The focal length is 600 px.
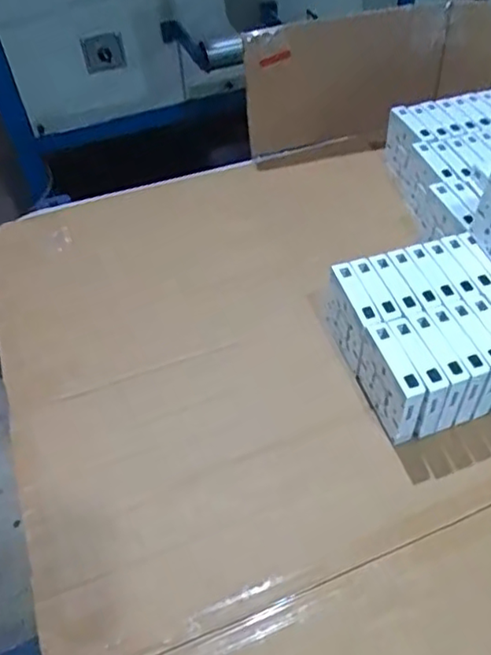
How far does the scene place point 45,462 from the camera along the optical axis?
59.6cm

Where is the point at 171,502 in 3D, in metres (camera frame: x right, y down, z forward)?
(-0.069, 0.165, 0.575)

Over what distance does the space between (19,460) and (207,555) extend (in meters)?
0.20

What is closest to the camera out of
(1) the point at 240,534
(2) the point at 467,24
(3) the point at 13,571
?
(1) the point at 240,534

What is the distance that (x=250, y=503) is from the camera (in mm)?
565

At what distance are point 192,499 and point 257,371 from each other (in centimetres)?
15.2

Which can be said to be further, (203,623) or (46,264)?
(46,264)

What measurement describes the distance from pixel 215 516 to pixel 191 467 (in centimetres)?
6.0

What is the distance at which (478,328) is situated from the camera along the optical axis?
55.3 centimetres

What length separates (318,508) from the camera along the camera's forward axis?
0.55 metres

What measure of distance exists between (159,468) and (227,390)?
107 millimetres

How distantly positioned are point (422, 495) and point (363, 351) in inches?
5.81

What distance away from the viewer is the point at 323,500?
556 mm

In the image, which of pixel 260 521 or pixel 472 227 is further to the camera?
pixel 472 227

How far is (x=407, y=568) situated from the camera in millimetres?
501

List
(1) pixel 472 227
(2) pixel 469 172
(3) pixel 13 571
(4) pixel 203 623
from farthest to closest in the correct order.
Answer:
(3) pixel 13 571 > (2) pixel 469 172 > (1) pixel 472 227 > (4) pixel 203 623

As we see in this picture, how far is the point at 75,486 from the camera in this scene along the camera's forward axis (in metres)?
0.58

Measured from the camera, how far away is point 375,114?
37.40 inches

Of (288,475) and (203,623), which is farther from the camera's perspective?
(288,475)

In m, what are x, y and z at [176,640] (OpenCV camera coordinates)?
(-0.053, 0.246, 0.482)

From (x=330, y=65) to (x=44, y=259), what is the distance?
0.50m

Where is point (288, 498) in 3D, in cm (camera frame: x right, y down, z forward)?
(4.1, 16.1, 56.4)

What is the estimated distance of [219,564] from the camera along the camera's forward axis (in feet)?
1.73
